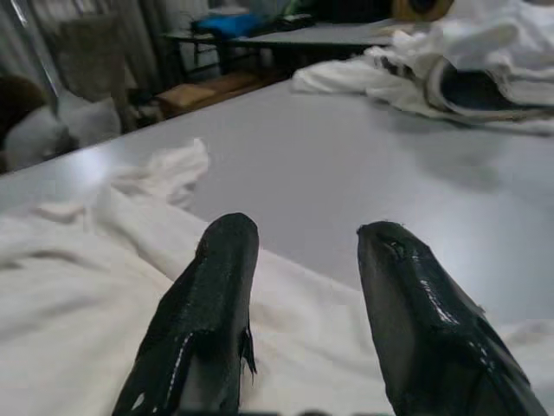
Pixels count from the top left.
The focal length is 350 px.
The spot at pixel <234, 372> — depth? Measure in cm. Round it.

7cm.

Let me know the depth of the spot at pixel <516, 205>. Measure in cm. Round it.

30cm.

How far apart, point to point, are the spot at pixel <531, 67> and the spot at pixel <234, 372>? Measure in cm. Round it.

52cm.

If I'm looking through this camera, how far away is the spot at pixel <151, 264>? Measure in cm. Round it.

26cm.

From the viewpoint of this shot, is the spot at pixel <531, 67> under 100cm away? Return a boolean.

True

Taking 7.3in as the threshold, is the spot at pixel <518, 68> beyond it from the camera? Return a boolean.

True

